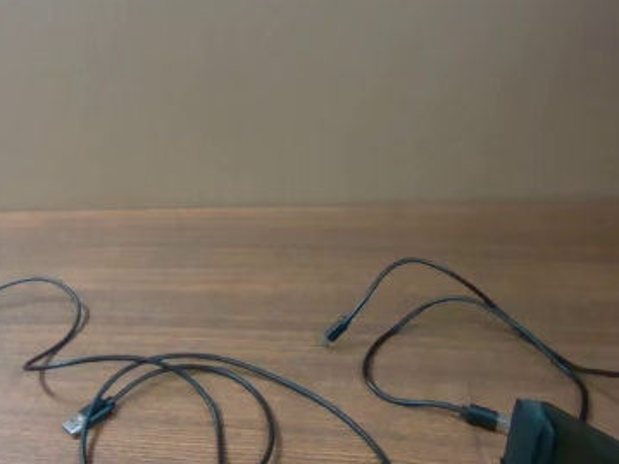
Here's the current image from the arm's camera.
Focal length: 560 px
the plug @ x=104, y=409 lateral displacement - 3.7 in to the left.
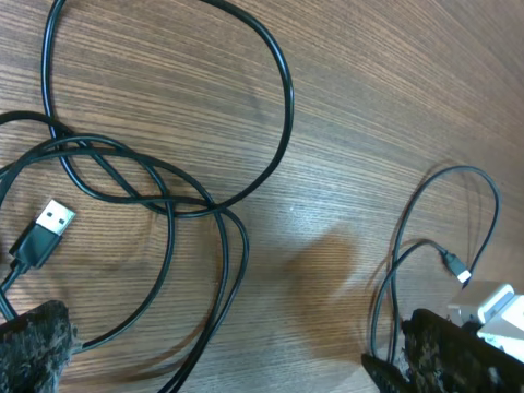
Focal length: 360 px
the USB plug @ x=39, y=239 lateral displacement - 3.5 in to the left.
